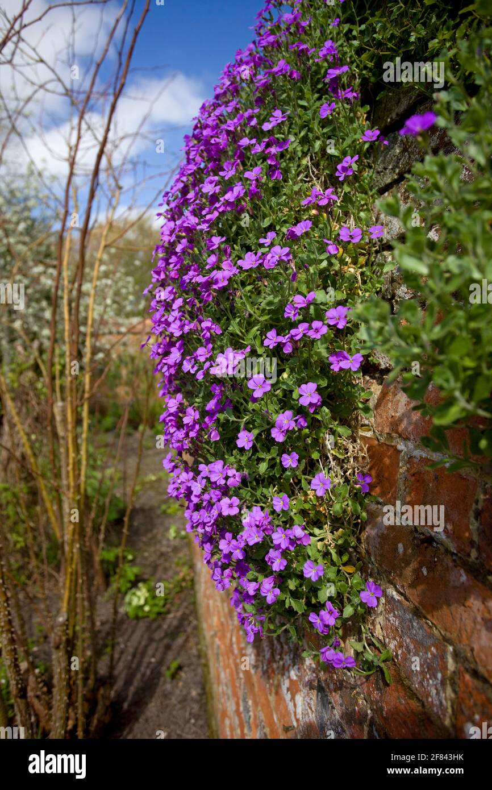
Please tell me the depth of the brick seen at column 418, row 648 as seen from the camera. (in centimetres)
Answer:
I'd say 49.1 centimetres.
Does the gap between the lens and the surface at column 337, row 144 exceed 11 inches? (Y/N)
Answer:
Y.
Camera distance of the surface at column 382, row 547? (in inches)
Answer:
About 21.2 inches from the camera.
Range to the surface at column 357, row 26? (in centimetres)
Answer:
It's 60.8 centimetres away.
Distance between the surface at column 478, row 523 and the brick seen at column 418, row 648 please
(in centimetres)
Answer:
Looks like 11.9 centimetres.
